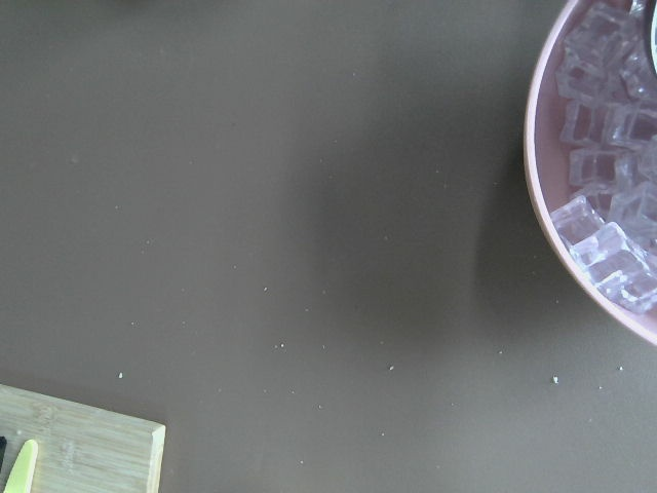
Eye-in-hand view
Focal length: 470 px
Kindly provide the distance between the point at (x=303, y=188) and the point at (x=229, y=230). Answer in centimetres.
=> 5.9 centimetres
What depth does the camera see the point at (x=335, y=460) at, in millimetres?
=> 312 millimetres
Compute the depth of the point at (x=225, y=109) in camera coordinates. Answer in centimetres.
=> 32.7 centimetres
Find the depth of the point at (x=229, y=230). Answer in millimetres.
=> 326 millimetres
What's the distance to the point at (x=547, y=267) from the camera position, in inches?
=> 11.4 inches
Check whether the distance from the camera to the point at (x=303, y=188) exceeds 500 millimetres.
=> no
